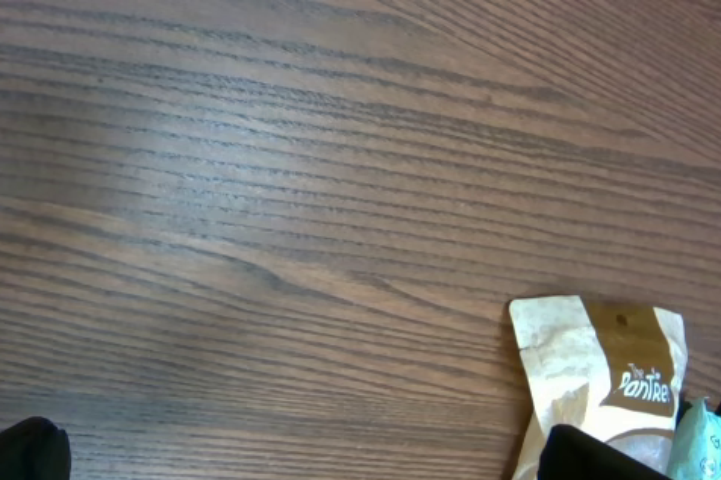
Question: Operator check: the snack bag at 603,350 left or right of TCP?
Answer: Right

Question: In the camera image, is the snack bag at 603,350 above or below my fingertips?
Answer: Above

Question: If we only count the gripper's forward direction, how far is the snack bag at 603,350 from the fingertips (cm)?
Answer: 14.4 cm

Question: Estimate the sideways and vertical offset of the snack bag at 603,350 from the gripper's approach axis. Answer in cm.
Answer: 16.3 cm right; 7.8 cm down

